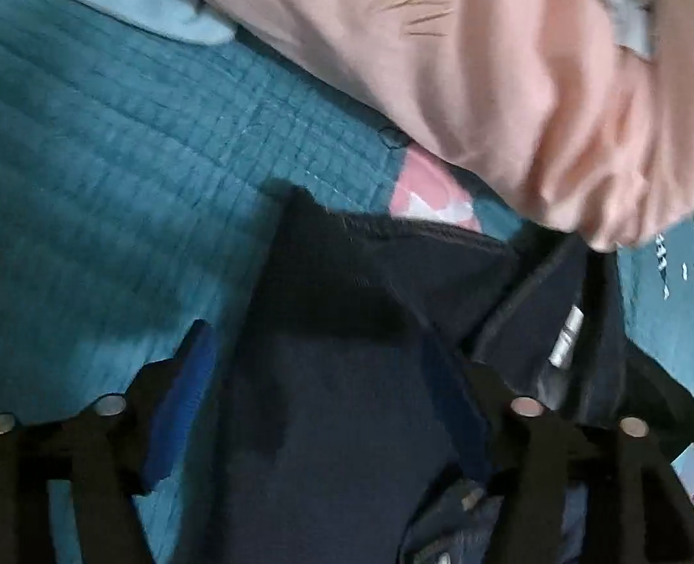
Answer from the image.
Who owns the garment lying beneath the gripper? The photo can't show that.
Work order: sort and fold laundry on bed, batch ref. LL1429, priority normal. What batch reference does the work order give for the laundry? The batch reference is LL1429.
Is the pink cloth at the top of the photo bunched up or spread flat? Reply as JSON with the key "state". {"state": "bunched up"}
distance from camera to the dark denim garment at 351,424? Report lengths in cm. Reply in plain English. 16.1 cm, roughly.
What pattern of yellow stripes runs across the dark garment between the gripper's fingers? No yellow stripes; it's plain dark fabric.
